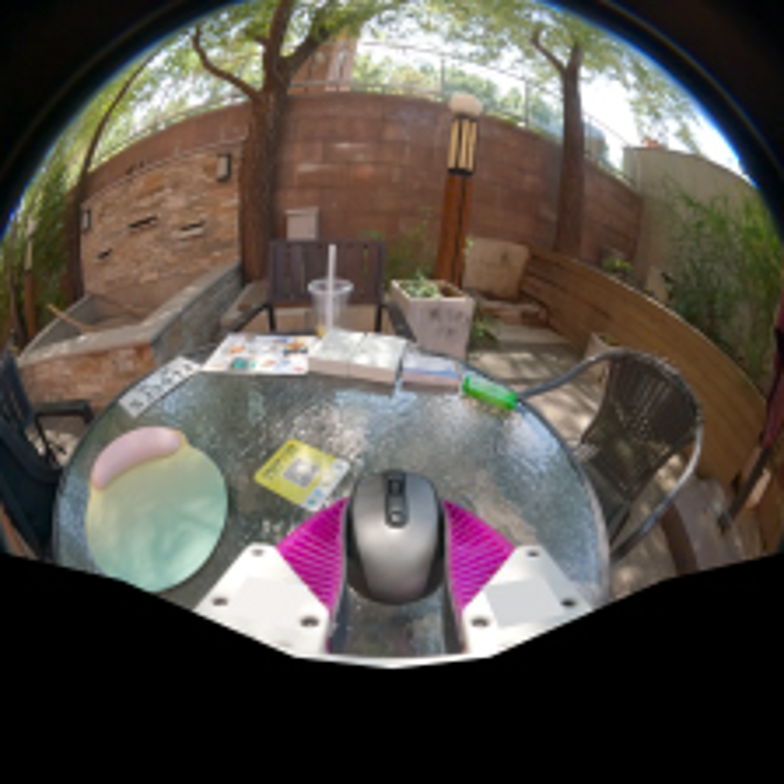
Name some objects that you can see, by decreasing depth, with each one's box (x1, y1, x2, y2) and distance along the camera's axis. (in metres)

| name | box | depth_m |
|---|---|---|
| wooden lamp post | [434, 94, 483, 287] | 1.815 |
| square stone planter | [392, 280, 476, 360] | 1.810 |
| brown slatted chair | [228, 238, 385, 332] | 1.110 |
| black wicker chair | [518, 350, 704, 564] | 0.691 |
| clear plastic cup | [308, 280, 354, 336] | 0.564 |
| sticker sheet | [203, 332, 315, 374] | 0.553 |
| white book | [308, 329, 364, 374] | 0.524 |
| white book | [402, 346, 462, 388] | 0.519 |
| white book | [346, 332, 406, 385] | 0.518 |
| green plastic object | [462, 374, 518, 410] | 0.493 |
| yellow card | [256, 441, 350, 511] | 0.335 |

